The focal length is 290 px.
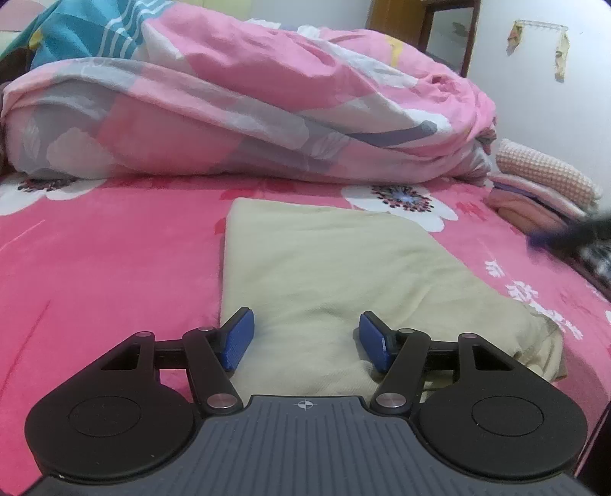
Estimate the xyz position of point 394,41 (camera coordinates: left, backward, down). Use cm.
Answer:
(-22.3, -55.7, -53.1)

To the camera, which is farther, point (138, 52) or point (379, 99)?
point (379, 99)

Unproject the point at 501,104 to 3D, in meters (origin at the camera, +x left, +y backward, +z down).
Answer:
(-1.359, -1.462, -1.023)

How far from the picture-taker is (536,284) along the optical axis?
32.2cm

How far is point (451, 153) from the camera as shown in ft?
2.045

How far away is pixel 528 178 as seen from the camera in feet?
1.755

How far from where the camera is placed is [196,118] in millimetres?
318

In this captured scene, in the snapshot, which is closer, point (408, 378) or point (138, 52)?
point (408, 378)

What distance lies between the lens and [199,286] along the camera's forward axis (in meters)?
0.203

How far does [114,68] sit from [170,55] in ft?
0.270

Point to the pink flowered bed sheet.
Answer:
[96,260]

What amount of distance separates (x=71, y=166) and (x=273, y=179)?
12.77 inches

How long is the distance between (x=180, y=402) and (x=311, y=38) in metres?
0.524

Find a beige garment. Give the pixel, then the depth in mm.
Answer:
(325, 260), 206 mm

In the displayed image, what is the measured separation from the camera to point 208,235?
27.0 centimetres

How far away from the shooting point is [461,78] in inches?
27.17

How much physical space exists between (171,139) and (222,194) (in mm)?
104

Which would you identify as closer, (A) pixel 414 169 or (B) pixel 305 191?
(B) pixel 305 191

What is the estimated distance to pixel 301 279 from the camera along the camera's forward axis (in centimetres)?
18.4
